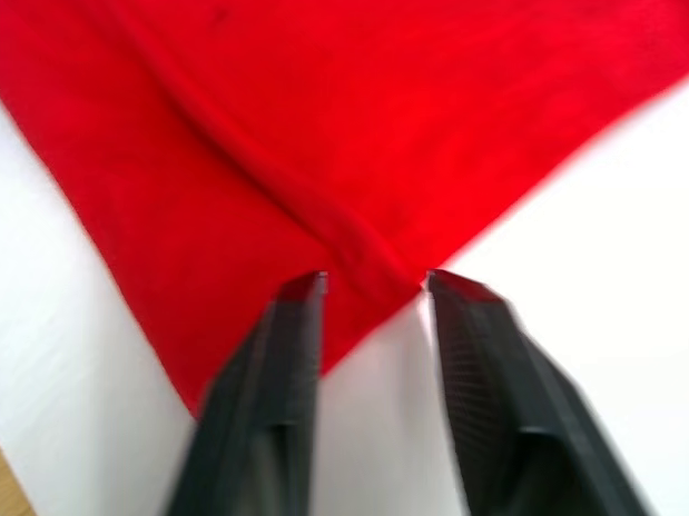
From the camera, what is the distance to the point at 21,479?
107 mm

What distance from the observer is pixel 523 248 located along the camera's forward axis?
12.0 cm

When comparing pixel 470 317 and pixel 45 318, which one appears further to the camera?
pixel 45 318

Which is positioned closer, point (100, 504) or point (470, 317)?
point (470, 317)

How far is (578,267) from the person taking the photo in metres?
0.118

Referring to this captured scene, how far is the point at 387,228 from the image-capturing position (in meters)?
0.119

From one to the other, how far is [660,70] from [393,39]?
8.8 cm

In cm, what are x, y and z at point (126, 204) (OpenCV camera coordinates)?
(-6.5, -1.6, 12.9)

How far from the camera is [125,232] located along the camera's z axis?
0.411 ft

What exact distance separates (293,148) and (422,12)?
73mm

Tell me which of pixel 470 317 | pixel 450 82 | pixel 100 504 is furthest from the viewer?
pixel 450 82

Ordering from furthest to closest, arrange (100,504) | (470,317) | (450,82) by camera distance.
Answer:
(450,82), (100,504), (470,317)

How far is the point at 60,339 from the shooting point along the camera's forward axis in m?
0.120

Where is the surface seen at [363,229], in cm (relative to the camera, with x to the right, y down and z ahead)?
(0.5, -0.8, 11.6)

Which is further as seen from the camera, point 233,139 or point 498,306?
point 233,139

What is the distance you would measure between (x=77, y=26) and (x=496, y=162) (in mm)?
157

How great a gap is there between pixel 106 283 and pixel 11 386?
1.39 inches

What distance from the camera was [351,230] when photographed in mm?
116

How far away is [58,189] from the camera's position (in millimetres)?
142

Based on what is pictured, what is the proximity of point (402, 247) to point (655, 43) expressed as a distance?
116 mm

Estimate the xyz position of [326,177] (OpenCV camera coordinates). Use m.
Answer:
(-0.005, -0.023, 0.126)

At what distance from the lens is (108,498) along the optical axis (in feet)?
0.339

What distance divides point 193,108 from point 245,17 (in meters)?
0.044
